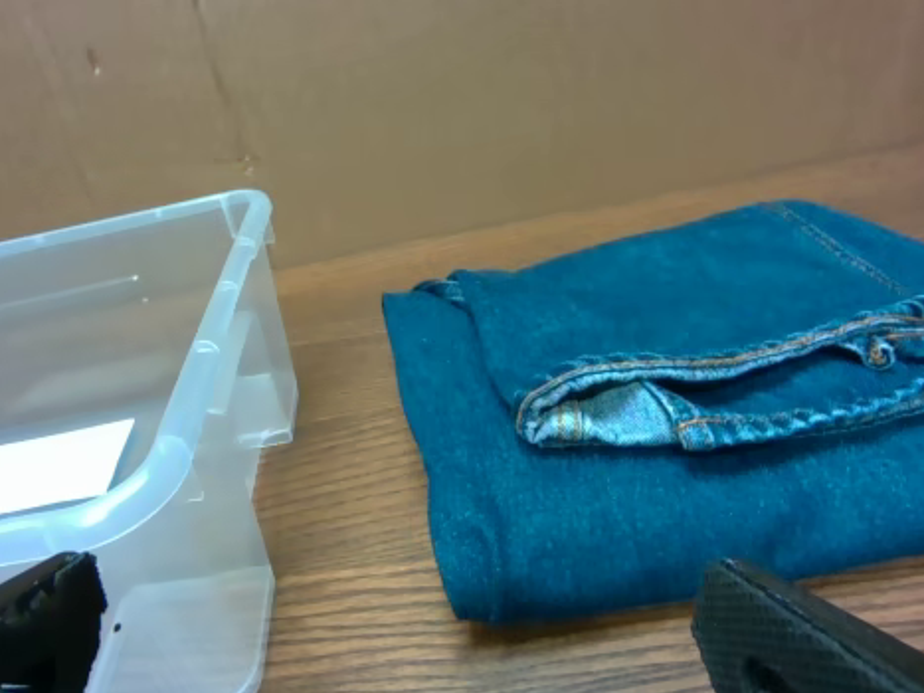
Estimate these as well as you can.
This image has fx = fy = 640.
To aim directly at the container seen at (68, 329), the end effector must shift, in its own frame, down.
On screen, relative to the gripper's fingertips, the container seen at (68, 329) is higher.
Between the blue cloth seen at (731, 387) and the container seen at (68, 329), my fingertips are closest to the blue cloth.
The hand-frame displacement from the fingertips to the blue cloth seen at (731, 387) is 15.2 cm to the right, 6.5 cm down and 19.1 cm forward.
